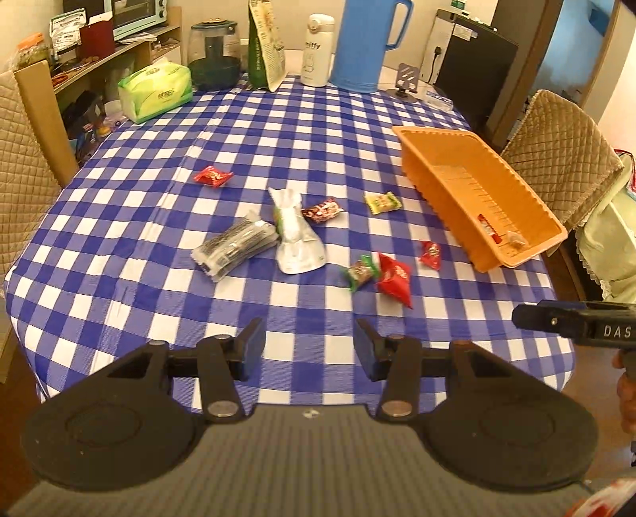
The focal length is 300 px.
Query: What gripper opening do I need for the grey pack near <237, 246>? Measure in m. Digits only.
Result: 0.039
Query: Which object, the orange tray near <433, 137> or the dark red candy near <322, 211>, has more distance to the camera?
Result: orange tray
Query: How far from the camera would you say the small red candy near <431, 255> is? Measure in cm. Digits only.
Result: 33.7
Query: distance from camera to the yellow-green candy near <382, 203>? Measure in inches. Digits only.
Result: 15.2
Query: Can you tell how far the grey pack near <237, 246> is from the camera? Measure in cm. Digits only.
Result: 29.9
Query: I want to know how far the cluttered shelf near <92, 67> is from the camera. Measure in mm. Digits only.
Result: 629
